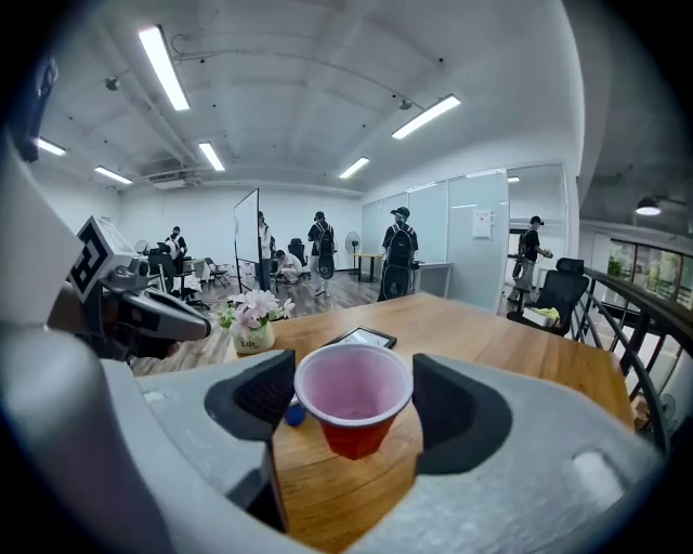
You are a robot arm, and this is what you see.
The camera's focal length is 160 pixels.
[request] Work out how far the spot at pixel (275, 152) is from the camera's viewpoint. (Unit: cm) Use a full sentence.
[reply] Measured from the camera, the spot at pixel (275, 152) is 373.7 centimeters away.
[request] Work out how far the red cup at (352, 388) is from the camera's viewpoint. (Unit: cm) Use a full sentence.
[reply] Measured from the camera, the red cup at (352, 388) is 10.4 centimeters away.
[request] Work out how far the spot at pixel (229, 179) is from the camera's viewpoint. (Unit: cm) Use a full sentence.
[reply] Measured from the camera, the spot at pixel (229, 179) is 376.0 centimeters away.
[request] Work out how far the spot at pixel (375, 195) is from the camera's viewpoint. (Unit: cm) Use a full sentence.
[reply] Measured from the camera, the spot at pixel (375, 195) is 506.8 centimeters away.
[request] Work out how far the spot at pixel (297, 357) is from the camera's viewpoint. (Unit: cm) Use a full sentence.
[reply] Measured from the camera, the spot at pixel (297, 357) is 41.3 centimeters away.
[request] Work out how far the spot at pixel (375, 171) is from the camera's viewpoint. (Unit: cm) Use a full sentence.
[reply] Measured from the camera, the spot at pixel (375, 171) is 487.9 centimeters away.
